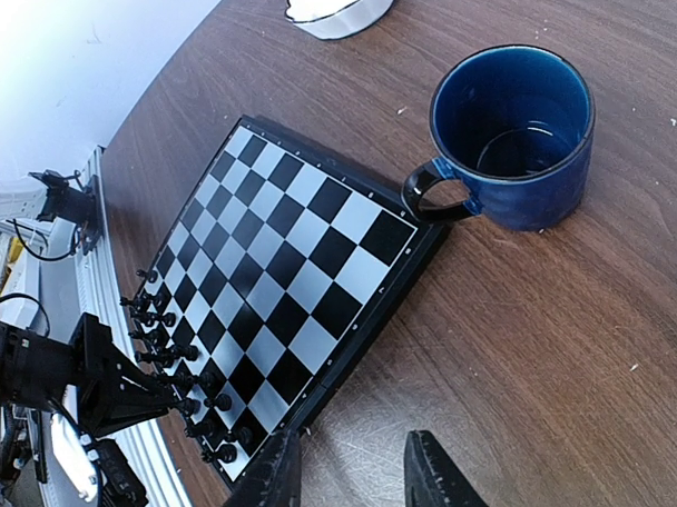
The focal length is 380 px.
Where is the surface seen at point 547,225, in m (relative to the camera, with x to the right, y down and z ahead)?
(0.129, -0.017, 0.210)

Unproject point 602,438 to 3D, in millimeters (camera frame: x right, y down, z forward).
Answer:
(155, 111, 167)

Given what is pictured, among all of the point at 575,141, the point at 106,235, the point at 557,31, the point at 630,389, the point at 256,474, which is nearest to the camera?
the point at 256,474

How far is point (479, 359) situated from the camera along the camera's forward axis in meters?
0.223

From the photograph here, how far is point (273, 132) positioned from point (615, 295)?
0.329 meters

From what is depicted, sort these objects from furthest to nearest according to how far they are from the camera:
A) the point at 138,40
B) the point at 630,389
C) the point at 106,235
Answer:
1. the point at 138,40
2. the point at 106,235
3. the point at 630,389

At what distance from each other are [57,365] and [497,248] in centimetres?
31.6

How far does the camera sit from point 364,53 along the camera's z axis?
354mm

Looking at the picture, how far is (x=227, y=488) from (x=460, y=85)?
0.374 metres

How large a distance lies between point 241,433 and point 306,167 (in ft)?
0.765

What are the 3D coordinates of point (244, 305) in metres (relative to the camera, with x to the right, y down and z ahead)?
(-0.081, 0.045, 0.317)

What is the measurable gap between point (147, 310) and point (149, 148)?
30.5cm

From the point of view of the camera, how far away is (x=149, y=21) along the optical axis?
24.27 inches

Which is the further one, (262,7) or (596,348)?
(262,7)

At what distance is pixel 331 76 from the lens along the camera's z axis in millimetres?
370

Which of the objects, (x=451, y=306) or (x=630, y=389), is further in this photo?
(x=451, y=306)

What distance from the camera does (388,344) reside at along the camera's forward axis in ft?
0.848

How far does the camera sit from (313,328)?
0.275m

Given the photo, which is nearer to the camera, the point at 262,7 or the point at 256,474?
the point at 256,474

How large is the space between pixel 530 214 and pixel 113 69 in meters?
0.835

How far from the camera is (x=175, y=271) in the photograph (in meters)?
0.388

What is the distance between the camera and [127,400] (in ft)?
0.790

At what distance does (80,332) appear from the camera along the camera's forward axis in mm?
235
